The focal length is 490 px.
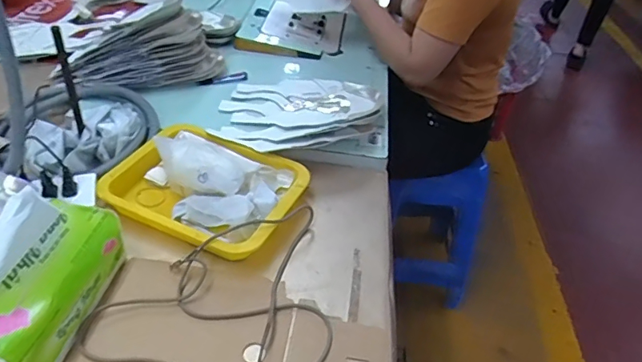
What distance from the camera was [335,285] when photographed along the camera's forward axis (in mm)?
622

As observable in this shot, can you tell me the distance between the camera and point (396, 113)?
1.067 metres

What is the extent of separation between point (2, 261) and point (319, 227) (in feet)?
1.261

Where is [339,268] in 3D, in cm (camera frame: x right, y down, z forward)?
(2.4, 11.5, 64.6)

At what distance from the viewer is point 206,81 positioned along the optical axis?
3.011 feet

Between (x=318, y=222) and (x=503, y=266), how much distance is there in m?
0.977

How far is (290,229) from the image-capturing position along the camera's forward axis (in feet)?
2.280

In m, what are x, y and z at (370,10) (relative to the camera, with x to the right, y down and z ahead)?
(0.099, -0.344, 0.988)

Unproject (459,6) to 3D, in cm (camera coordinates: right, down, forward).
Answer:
(27.1, -34.2, 96.5)

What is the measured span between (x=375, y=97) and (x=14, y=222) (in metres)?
0.621

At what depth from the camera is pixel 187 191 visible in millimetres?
697

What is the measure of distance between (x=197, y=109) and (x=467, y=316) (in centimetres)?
98.4

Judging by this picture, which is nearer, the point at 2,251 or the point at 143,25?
the point at 2,251

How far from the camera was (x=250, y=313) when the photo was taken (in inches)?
22.78

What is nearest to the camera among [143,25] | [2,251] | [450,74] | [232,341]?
[2,251]

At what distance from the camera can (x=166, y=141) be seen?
71.2cm

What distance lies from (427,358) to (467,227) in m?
0.369

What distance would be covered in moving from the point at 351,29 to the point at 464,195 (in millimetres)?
504

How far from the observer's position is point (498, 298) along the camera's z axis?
4.724ft

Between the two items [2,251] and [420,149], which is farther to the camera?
[420,149]

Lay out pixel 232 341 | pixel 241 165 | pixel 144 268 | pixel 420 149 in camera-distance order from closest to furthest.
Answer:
1. pixel 232 341
2. pixel 144 268
3. pixel 241 165
4. pixel 420 149

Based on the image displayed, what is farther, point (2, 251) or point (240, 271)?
point (240, 271)

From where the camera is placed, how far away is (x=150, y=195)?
0.721 meters
